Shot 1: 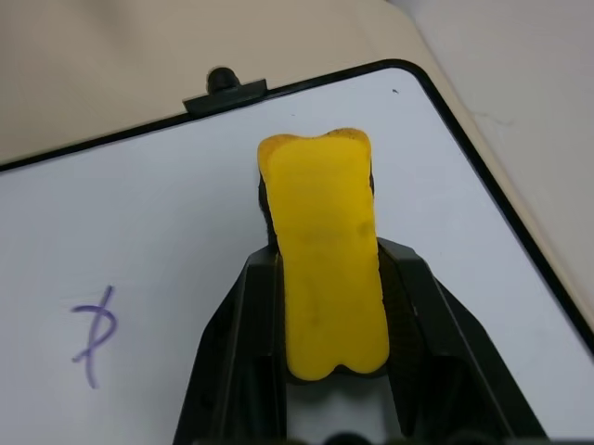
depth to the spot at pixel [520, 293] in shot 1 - 10 centimetres
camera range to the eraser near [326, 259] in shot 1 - 9 centimetres
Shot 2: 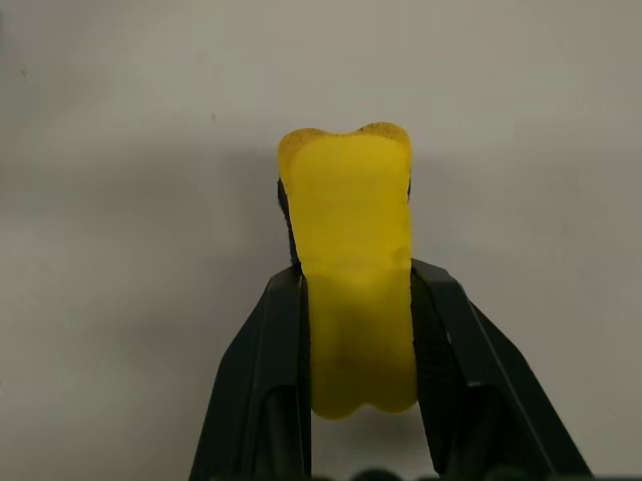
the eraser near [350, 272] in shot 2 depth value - 9 centimetres
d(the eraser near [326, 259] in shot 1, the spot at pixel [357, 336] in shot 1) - 2 centimetres
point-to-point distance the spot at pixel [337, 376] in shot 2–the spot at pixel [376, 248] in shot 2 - 3 centimetres
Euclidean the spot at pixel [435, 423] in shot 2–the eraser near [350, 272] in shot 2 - 3 centimetres
